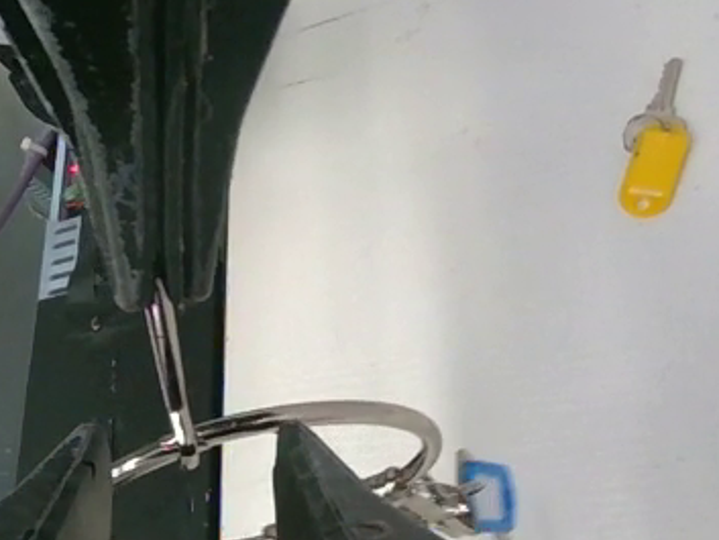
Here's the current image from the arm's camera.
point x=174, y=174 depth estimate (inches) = 5.0
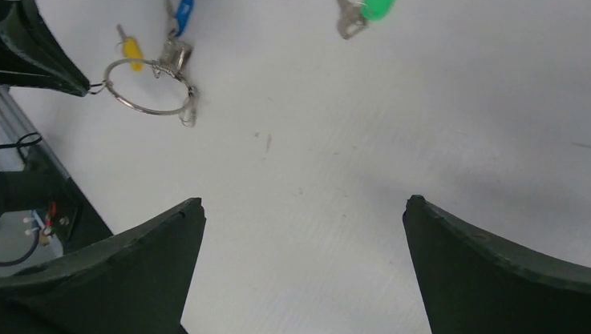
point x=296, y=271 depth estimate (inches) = 11.9
